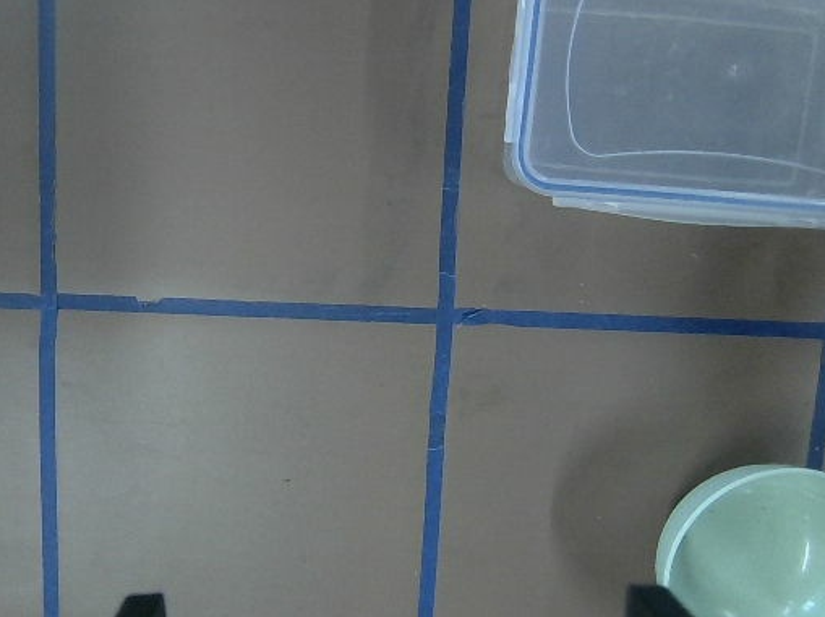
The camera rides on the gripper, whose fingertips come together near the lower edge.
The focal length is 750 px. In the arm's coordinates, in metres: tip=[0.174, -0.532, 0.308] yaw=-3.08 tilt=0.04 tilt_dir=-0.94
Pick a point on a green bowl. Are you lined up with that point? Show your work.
Green bowl: at (762, 575)
Spot straight below the gripper: (366, 387)
Gap right in the image ≈ 0.251 m
Gap up in the image ≈ -0.126 m
Image right, in the arm's axes = (cos(yaw), sin(yaw)) = (cos(-3.08), sin(-3.08)) = (-0.998, -0.062)
Image up, in the arm's axes = (-sin(yaw), cos(yaw)) = (0.062, -0.998)
Move = gap right · image right + gap up · image up = 0.251 · (-0.998, -0.062) + (-0.126) · (0.062, -0.998) = (-0.258, 0.110) m
Goal = tip + move = (0.174, -0.532) + (-0.258, 0.110) = (-0.084, -0.422) m
Length of the move = √((-0.258)² + 0.110²) = 0.280 m
Lined up (within 0.02 m)? 0.280 ≥ 0.02, so no
